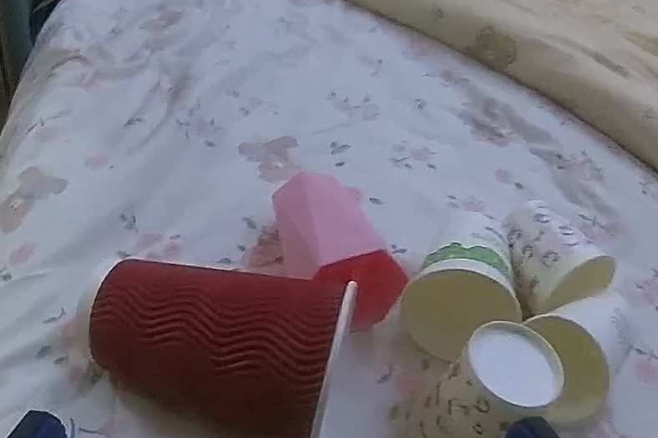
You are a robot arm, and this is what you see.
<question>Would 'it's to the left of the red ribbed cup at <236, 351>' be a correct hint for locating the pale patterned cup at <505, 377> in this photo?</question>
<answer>no</answer>
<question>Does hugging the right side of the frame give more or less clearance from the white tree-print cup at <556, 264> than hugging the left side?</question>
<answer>less</answer>
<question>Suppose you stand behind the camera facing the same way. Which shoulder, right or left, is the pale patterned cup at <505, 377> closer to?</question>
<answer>right</answer>
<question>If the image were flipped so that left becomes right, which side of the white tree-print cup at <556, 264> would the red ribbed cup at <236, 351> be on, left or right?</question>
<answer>right</answer>
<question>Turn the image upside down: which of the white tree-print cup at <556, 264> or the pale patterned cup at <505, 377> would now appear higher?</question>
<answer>the pale patterned cup</answer>
